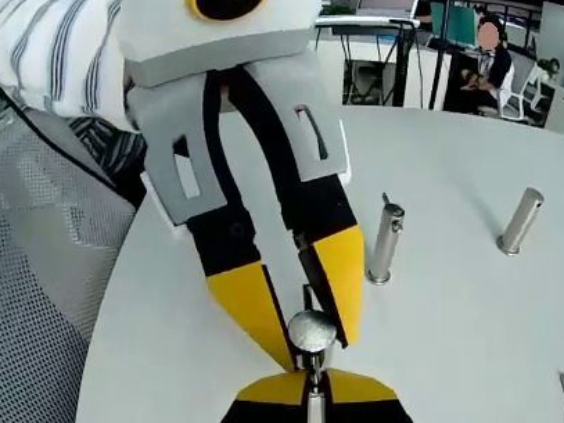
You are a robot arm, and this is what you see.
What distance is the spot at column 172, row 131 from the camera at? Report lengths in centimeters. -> 10.7
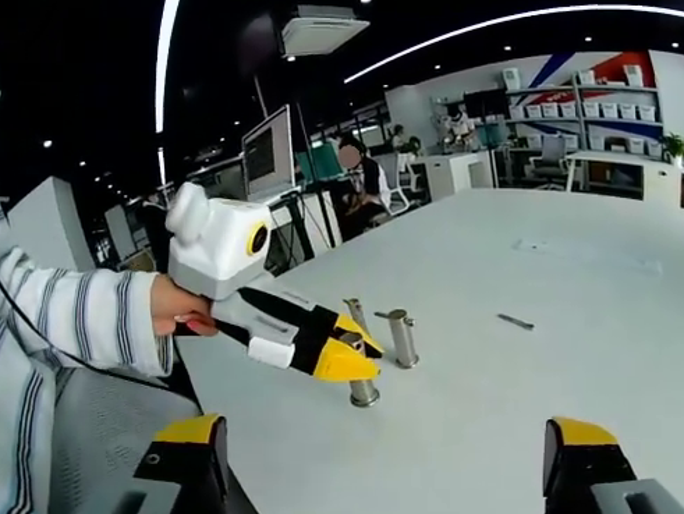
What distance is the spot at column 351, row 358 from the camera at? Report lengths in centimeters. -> 20.0
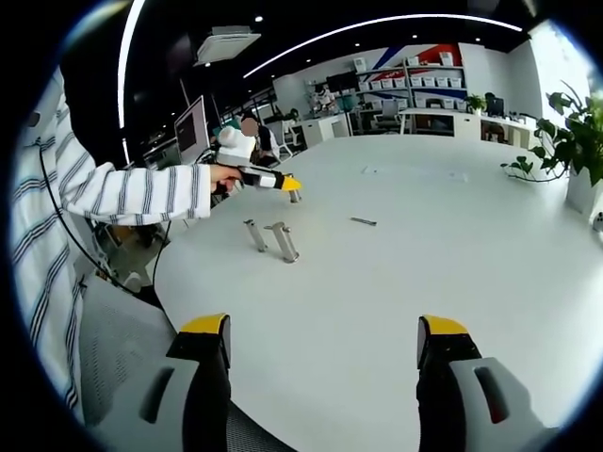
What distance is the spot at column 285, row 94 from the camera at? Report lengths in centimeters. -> 509.5
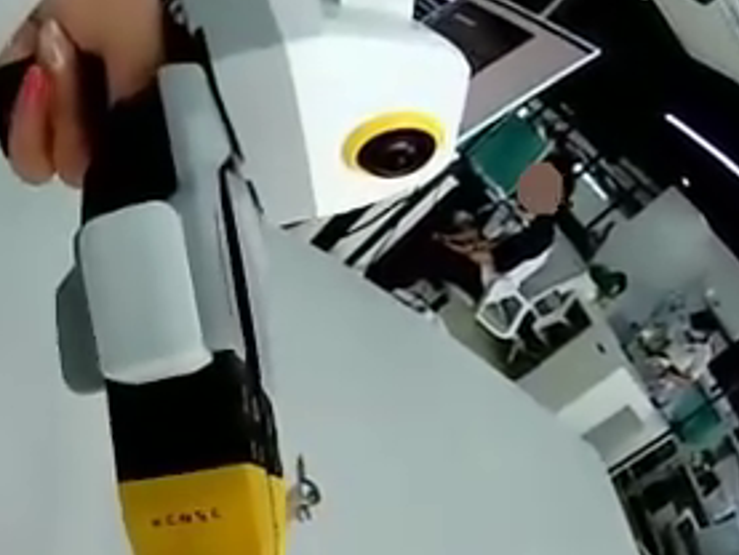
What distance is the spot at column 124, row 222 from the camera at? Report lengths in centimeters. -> 9.3
